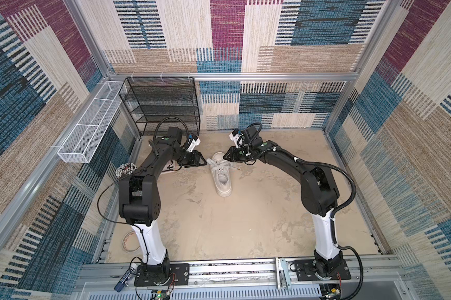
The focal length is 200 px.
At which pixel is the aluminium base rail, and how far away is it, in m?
(367, 271), 0.752 m
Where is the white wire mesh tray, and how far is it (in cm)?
(79, 146), 71.2 cm
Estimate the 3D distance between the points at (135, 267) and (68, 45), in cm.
86.5
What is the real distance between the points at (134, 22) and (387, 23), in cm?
100.5
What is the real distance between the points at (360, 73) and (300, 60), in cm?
29.5
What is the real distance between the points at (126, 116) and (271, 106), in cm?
83.2
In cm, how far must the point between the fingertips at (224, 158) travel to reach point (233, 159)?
11.3
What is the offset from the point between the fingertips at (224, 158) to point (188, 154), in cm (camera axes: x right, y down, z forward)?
-15.1, -2.2, -11.3
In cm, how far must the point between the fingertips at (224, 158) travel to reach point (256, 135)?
22.9
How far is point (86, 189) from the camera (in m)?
0.80
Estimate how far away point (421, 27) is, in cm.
65.6
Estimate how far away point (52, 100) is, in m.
0.65
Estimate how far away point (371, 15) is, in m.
0.79
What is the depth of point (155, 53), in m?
0.88
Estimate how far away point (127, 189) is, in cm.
51.5
